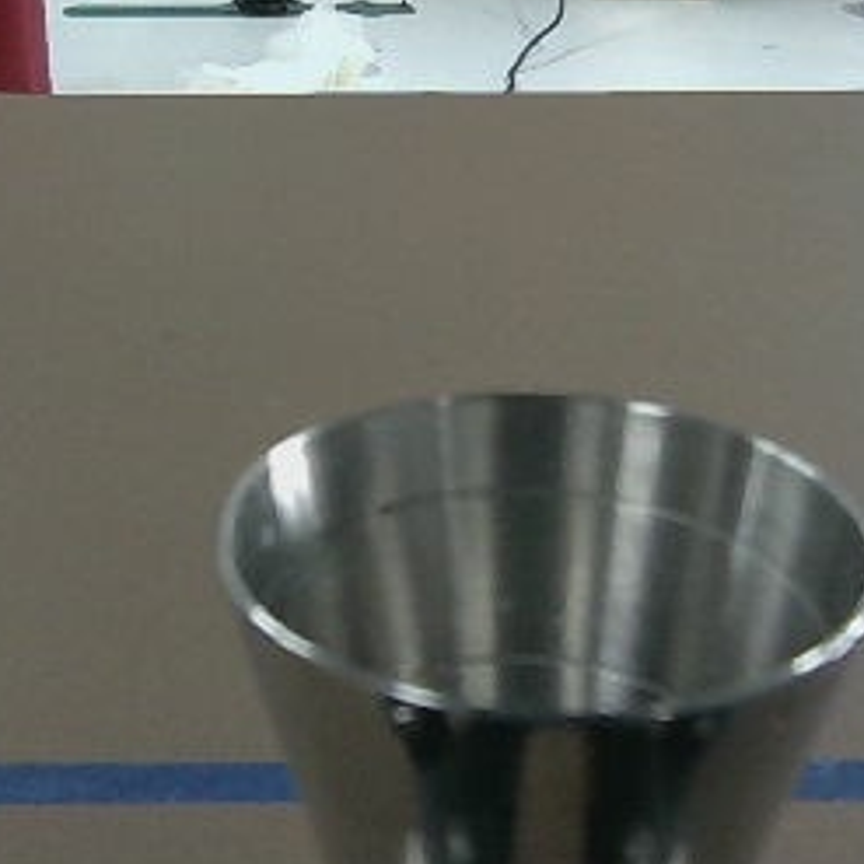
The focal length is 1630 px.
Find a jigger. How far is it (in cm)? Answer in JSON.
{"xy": [550, 627], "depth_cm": 15.6}
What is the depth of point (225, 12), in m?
1.210
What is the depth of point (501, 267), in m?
0.483
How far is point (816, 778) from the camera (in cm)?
27.5
